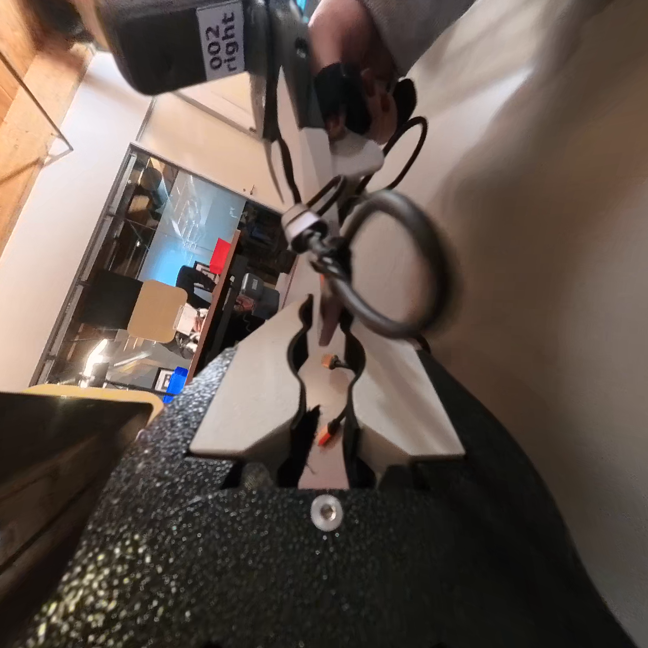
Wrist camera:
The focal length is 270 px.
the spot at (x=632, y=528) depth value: 77 mm
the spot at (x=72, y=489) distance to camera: 372 mm
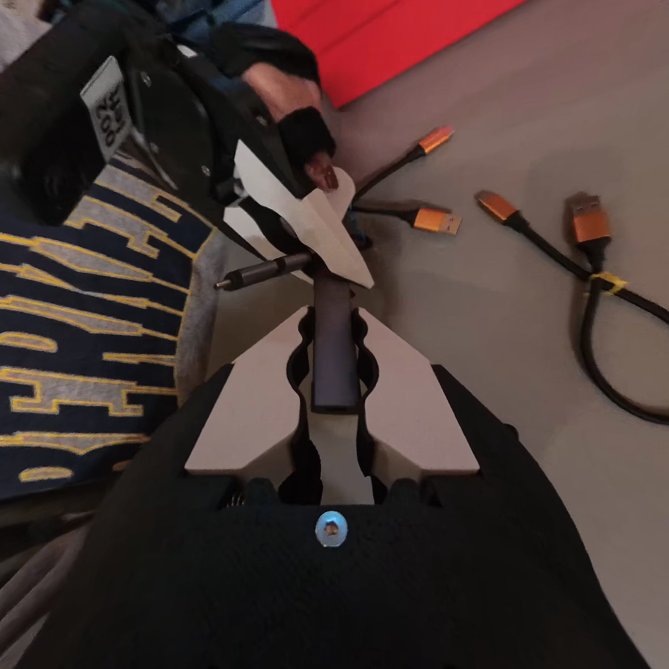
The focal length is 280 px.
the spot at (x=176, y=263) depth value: 261 mm
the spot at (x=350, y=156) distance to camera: 259 mm
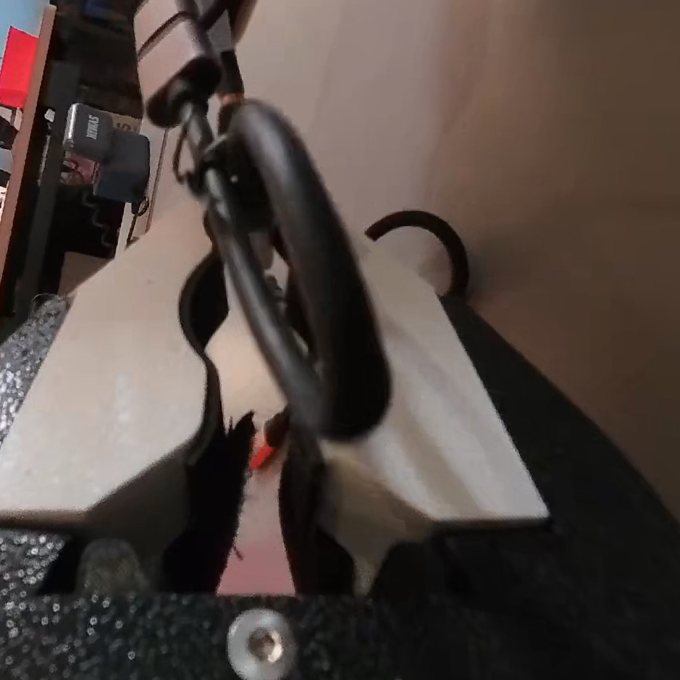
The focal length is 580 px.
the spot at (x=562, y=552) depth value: 70 mm
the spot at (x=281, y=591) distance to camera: 234 mm
